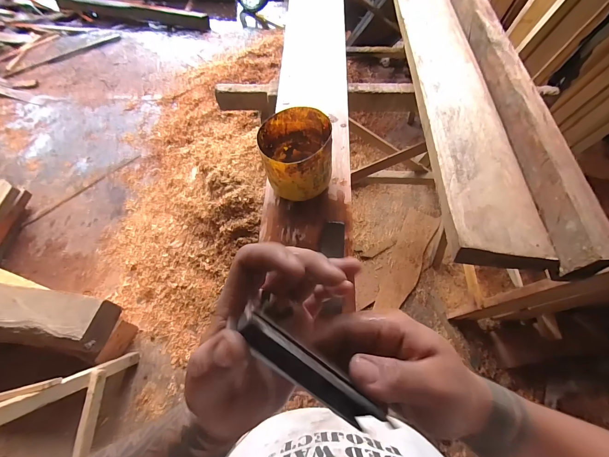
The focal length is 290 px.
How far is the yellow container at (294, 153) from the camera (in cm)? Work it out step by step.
Edges: (296, 106), (296, 201)
True size ≈ 22.8 cm
Size in the image = 201 − 106 = 95 px
Depth = focal length × true size / size in the image = 290 × 22.8 / 95 = 69.6 cm
